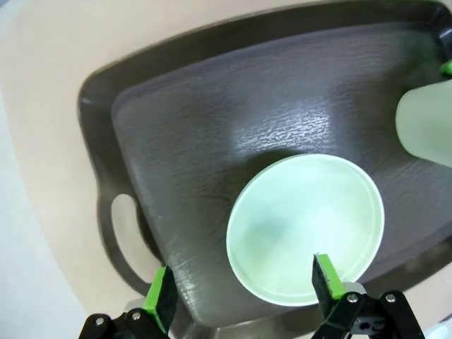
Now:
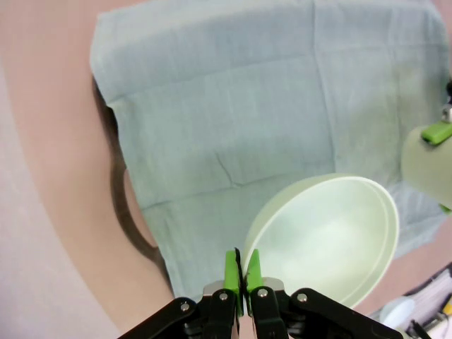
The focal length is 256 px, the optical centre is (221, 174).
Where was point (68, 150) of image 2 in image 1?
[55, 180]
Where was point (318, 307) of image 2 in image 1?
on the gripper
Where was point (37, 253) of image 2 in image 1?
[33, 281]
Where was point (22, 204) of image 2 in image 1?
[18, 232]
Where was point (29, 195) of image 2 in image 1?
[23, 224]
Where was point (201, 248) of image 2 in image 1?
[197, 285]
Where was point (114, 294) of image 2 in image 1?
hidden
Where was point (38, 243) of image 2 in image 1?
[34, 271]
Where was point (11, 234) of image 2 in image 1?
[9, 261]
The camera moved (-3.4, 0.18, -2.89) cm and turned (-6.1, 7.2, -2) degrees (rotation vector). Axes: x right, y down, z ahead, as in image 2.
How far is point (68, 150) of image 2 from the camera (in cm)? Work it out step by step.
Same point in image 1: (55, 180)
Lens distortion: too large to triangulate
Estimated depth ≈ 21.0 cm
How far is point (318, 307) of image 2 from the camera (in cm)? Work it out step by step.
Same point in image 1: it moves with the camera, so can't triangulate
Estimated depth ≈ 8.4 cm
